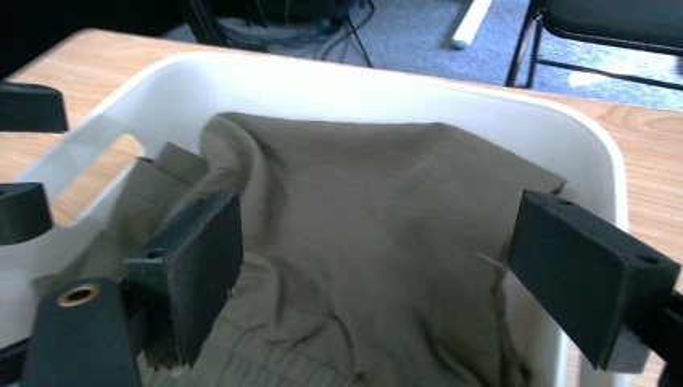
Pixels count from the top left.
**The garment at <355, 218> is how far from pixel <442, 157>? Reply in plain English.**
Measured point to point, pixel <442, 157> and the garment at <355, 218> are 0.069 metres apart.

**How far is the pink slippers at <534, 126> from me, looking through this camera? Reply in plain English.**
This photo doesn't show any pink slippers.

